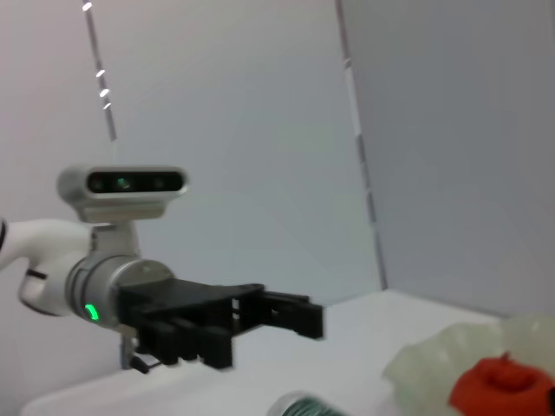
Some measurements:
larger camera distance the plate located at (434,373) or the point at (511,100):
the point at (511,100)
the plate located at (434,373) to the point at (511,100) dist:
33.2 centimeters
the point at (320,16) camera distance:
90.2 centimeters
